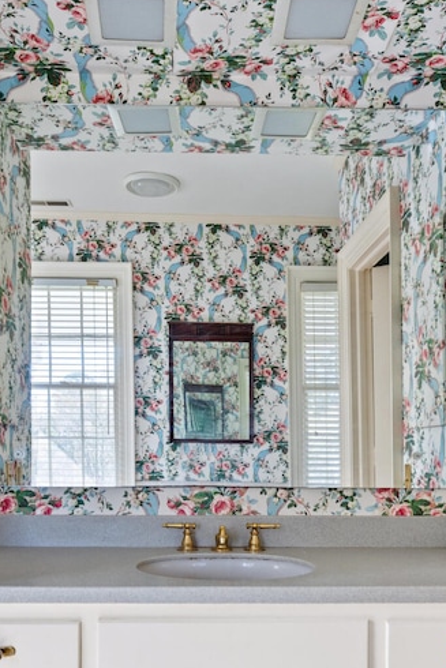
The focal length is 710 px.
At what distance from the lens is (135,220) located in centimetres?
223

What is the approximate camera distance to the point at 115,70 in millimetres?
2142

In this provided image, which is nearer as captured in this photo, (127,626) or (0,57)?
(127,626)

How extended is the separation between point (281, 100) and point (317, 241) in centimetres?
42

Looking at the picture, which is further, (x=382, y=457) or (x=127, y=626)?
(x=382, y=457)

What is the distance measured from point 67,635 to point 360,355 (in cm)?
123

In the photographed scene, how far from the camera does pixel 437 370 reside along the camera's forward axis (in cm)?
224

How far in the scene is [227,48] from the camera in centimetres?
208

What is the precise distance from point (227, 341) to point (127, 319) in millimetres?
309

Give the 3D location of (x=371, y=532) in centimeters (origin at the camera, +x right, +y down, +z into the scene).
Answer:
(45, 61, 213)

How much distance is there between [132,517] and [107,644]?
0.59 metres

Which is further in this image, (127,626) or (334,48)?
(334,48)

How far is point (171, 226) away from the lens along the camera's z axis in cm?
224

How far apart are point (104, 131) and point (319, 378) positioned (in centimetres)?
101

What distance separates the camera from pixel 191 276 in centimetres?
222

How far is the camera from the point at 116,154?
2.30m

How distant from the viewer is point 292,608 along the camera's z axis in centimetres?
157

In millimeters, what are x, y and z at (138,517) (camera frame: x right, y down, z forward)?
(-258, 560, 2114)

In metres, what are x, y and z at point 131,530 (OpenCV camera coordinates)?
(-0.28, 0.60, 2.11)

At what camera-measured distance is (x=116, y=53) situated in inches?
81.8

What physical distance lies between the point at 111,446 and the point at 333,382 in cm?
71
